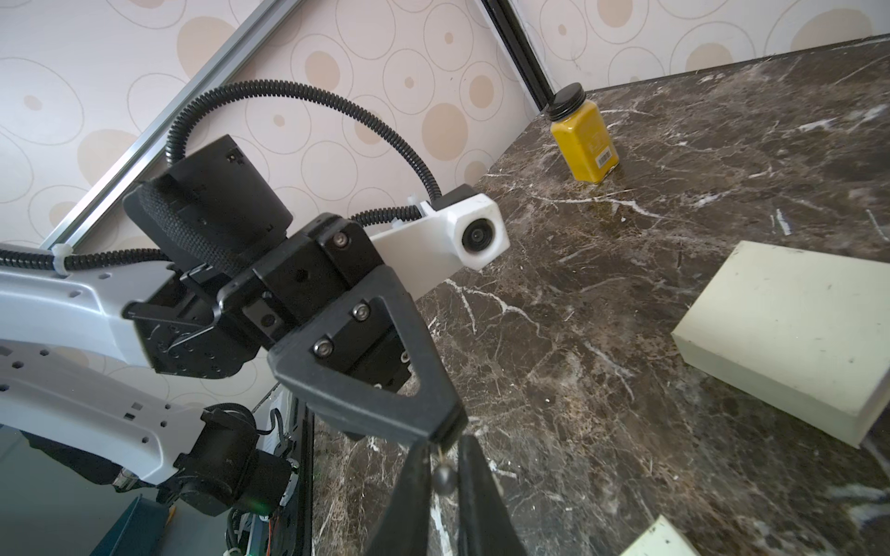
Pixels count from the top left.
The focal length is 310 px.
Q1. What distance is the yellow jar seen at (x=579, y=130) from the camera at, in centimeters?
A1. around 35.2 centimeters

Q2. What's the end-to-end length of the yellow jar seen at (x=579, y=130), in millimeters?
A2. around 111 millimeters

